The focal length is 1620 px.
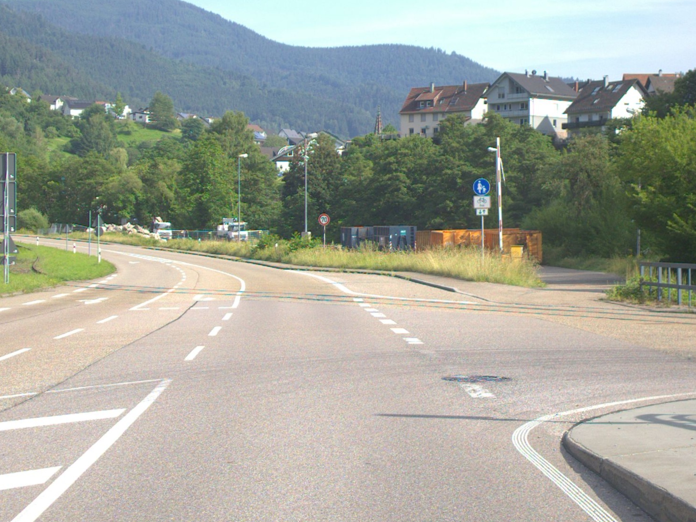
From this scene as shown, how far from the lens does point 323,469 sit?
10.7 meters

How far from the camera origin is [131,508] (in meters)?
9.20

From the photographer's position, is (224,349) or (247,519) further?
(224,349)

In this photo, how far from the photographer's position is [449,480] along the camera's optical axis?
405 inches

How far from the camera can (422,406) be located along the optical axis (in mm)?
14922

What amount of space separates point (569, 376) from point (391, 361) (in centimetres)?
278

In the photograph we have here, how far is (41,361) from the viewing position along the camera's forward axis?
68.1ft

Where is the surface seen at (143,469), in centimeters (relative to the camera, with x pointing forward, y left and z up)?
(1075, 136, -138)

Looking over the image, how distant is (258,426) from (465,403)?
2771 millimetres

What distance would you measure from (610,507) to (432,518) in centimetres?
108

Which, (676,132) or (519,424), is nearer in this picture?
(519,424)

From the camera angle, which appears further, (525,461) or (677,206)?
(677,206)

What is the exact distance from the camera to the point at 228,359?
20.9 meters

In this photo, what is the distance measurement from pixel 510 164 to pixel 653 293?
1076 inches

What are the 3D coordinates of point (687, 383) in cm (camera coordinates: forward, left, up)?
(1764, -369, -132)

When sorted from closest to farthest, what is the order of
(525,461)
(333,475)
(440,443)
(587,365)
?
(333,475) → (525,461) → (440,443) → (587,365)

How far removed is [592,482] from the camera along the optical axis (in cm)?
1000

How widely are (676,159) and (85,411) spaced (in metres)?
50.9

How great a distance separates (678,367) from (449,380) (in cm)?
379

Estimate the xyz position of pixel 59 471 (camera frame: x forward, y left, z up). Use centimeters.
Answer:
(1066, 190, -138)

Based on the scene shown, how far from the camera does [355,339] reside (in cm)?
2464

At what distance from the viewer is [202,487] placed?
10.0 m

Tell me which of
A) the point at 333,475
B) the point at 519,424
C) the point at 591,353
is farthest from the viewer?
the point at 591,353
